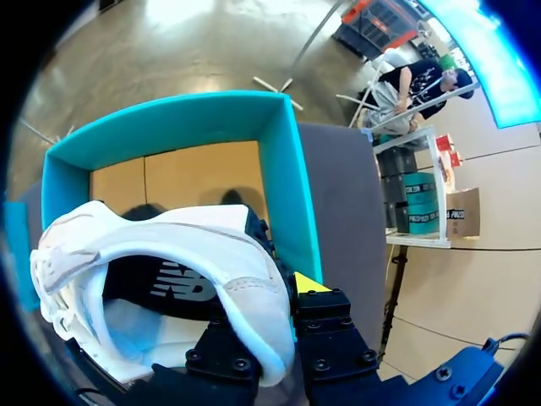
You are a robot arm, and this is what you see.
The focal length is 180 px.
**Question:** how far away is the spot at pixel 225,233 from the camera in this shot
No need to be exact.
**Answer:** 88mm

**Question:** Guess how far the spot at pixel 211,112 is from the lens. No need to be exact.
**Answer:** 184mm

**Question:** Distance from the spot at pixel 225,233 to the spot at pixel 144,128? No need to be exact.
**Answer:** 197mm

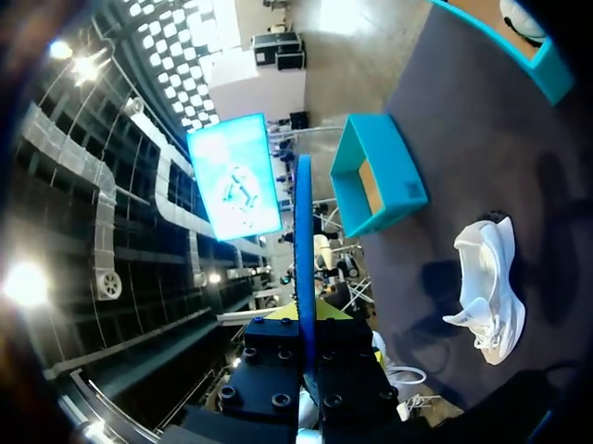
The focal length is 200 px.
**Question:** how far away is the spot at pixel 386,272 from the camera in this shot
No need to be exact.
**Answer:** 756mm

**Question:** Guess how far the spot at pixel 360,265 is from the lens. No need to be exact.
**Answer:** 3417mm

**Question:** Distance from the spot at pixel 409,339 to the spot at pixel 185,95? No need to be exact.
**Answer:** 7187mm

